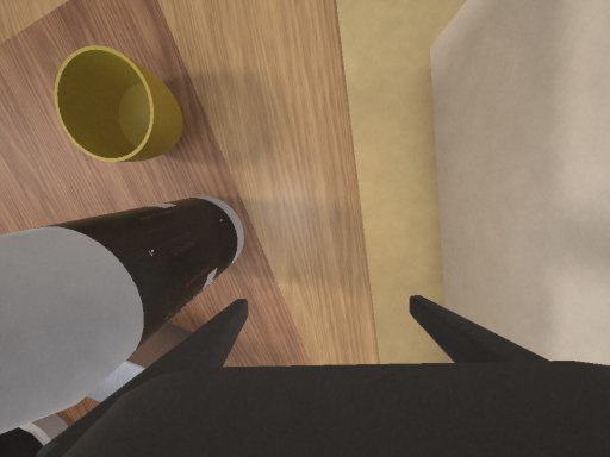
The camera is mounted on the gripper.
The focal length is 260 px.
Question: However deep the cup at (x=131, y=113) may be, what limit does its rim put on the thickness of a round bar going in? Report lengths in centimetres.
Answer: 6.3 cm

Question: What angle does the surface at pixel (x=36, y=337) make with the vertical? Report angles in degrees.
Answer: 27 deg

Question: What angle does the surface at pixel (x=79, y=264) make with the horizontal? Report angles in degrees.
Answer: 90 deg

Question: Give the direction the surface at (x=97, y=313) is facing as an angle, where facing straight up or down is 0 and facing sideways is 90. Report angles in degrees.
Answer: 89 deg

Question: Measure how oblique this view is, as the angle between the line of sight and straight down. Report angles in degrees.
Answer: 15 deg

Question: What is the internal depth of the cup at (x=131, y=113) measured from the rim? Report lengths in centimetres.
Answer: 4.1 cm

